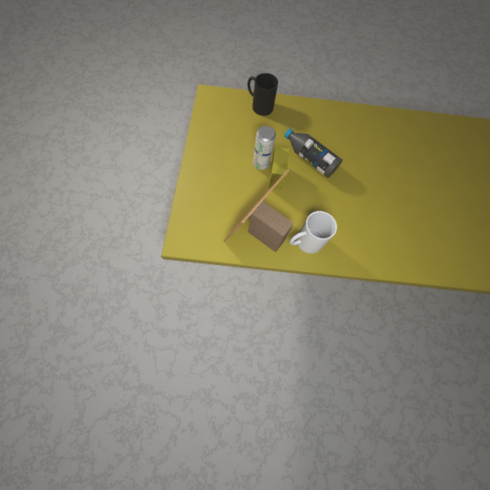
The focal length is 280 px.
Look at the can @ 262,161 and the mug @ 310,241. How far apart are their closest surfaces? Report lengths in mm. 227
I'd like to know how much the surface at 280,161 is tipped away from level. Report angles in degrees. 0
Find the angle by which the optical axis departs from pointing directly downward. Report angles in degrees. 21
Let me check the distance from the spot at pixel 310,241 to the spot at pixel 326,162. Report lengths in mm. 269
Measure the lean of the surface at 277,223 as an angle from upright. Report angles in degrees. 90
